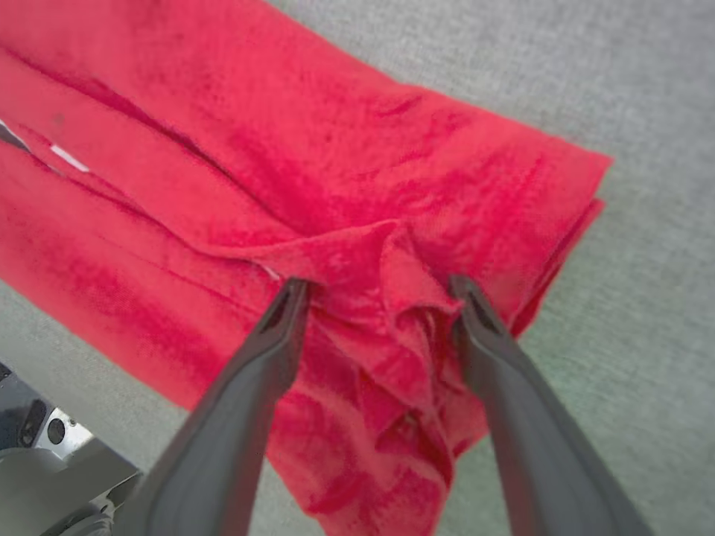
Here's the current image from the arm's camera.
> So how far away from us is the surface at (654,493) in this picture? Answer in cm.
Approximately 9.9 cm.
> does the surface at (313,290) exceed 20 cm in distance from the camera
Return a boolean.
False
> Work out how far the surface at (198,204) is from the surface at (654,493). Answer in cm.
Approximately 16.3 cm.
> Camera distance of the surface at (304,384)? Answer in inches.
Approximately 4.6 in.
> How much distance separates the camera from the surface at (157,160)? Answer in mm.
Approximately 122 mm.
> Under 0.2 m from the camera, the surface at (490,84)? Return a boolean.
True
